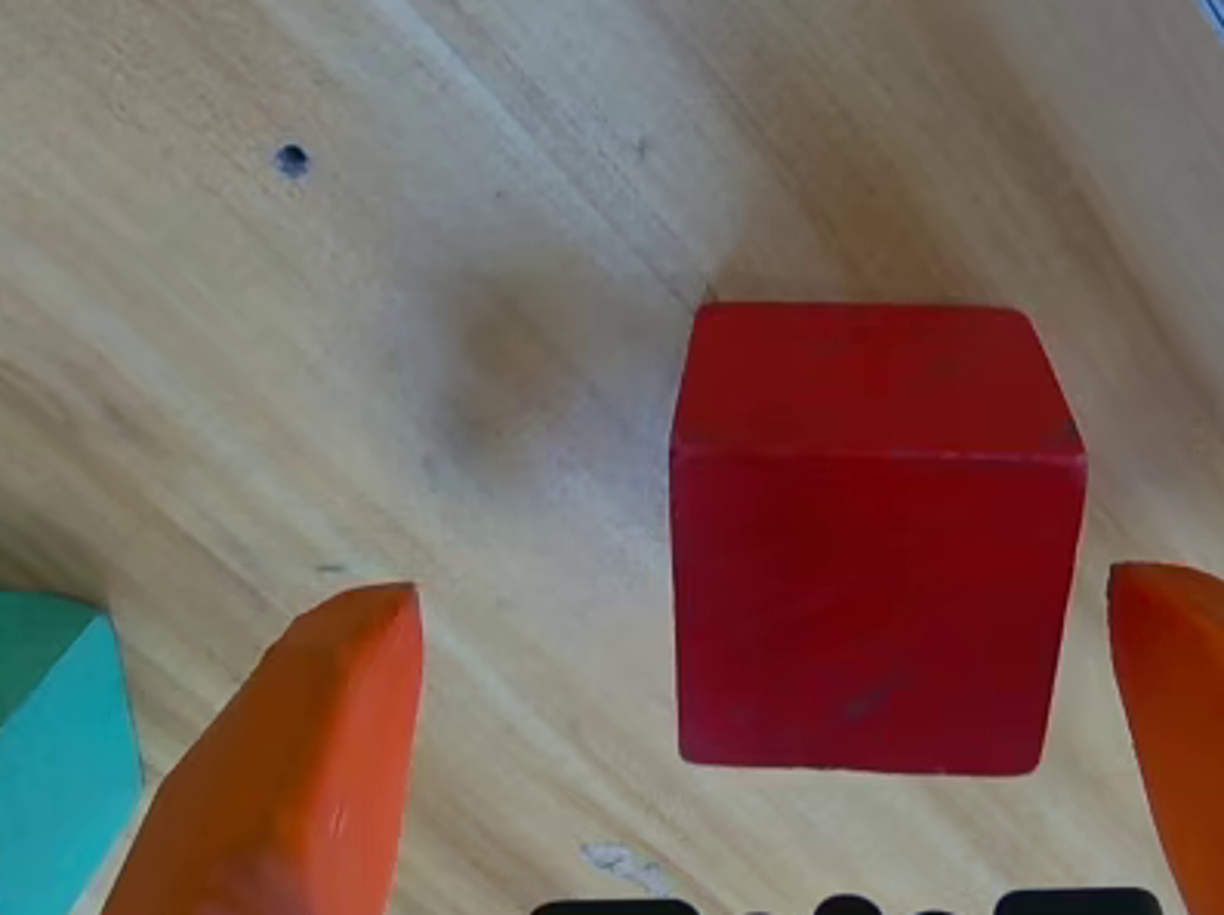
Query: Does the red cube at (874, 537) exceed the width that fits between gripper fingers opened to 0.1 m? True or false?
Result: False
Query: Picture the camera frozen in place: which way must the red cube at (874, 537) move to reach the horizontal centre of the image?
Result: Left
